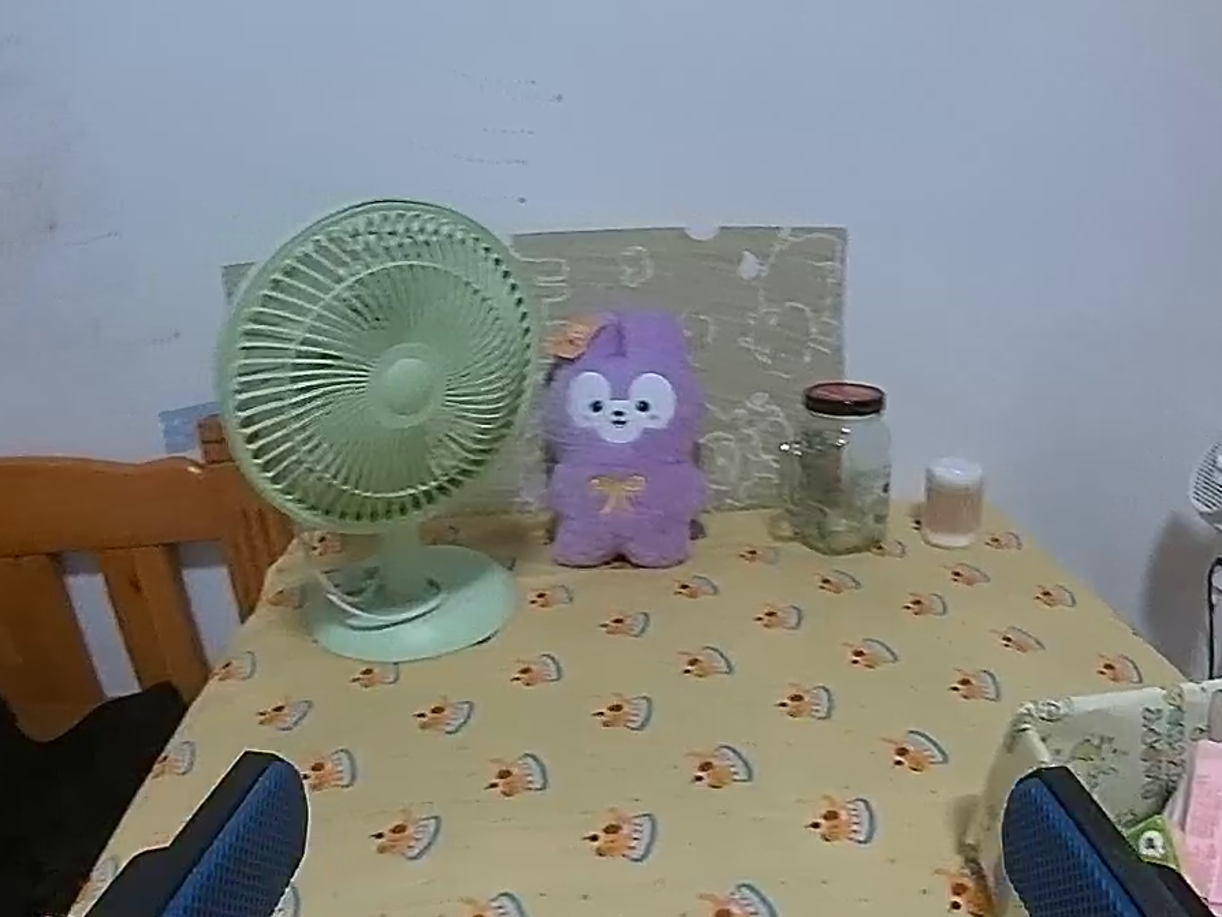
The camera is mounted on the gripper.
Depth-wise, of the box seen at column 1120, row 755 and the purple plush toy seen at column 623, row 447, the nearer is the box.
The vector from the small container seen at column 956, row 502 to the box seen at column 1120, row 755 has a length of 0.405 metres.
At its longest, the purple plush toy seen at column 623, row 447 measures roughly 0.223 metres.
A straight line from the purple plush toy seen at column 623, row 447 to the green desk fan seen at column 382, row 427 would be 0.255 metres long.
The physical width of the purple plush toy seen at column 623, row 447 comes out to 0.131 metres.
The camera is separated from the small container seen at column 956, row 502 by 0.727 metres.
